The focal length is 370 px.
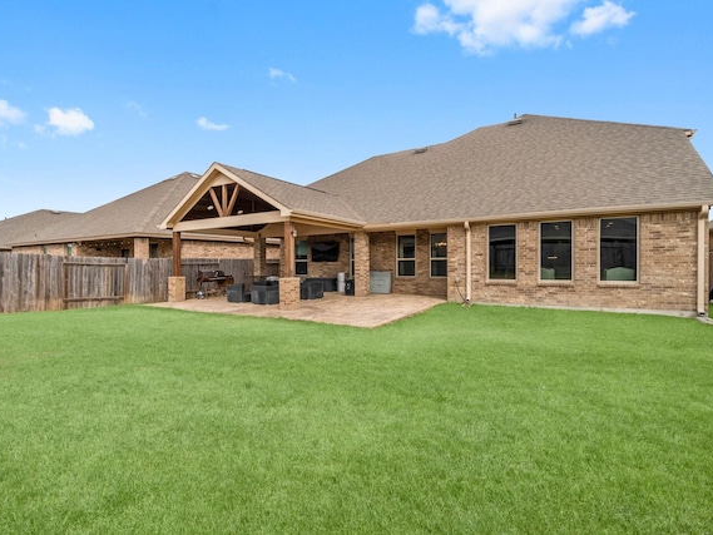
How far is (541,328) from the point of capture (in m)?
8.50

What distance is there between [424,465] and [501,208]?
36.3ft

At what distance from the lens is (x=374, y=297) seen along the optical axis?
14.3 metres

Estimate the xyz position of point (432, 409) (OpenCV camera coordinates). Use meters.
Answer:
(0.78, 1.45, 3.81)

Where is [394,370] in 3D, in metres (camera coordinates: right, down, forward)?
(0.52, 1.44, 5.18)

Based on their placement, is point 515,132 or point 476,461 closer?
point 476,461

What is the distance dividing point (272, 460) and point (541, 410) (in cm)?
271

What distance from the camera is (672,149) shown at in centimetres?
1217

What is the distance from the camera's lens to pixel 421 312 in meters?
11.0

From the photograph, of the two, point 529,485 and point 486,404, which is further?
point 486,404

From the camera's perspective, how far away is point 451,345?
6705mm

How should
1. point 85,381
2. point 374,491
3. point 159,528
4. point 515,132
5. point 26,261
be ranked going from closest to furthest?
point 159,528, point 374,491, point 85,381, point 26,261, point 515,132

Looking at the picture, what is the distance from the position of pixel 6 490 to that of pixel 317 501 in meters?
2.06

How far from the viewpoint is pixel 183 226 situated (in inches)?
551

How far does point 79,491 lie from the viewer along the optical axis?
2.35 meters

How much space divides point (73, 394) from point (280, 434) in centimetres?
273

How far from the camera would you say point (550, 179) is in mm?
12832

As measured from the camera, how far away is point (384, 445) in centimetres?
305

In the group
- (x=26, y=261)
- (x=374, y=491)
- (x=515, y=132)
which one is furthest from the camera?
(x=515, y=132)

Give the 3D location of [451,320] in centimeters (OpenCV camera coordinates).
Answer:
(249, 139, 979)

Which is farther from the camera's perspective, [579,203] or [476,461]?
[579,203]

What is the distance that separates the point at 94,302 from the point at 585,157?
1863cm

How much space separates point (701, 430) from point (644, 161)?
11597 millimetres
